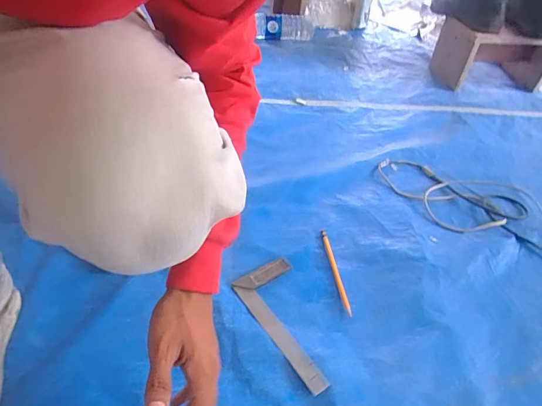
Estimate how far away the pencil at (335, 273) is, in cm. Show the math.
Edge pixels: (321, 229), (350, 317)
Actual size parallel to the image plane ~ 15.1 cm
Size in the image = sqrt((350 - 321)**2 + (317 - 229)**2) = 93 px
Focal length ~ 390 px
Distance = focal length * actual size / size in the image = 390 * 15.1 / 93 = 63.3 cm
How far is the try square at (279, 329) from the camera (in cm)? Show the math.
Edge pixels: (247, 273), (329, 386)
Actual size parallel to the image plane ~ 20.3 cm
Size in the image = sqrt((329 - 247)**2 + (386 - 273)**2) = 140 px
Distance = focal length * actual size / size in the image = 390 * 20.3 / 140 = 56.5 cm
